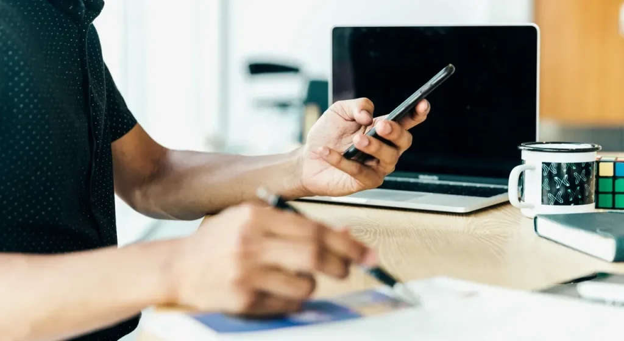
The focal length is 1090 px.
[request] Tell me the actual length of the pen.
A) 0.16 m
B) 0.30 m
[reply] A
[request] What would the smartphone seen at [402, 111] measure tip to tip?
A) 0.08 m
B) 0.15 m
[reply] B
[request] Let me know the depth of the laptop.
A) 1.42 m
B) 0.32 m
C) 3.03 m
D) 0.67 m
[reply] A
[request] What's the range from the camera to the pen?
A) 2.70 m
B) 0.52 m
C) 1.56 m
D) 0.91 m
[reply] D
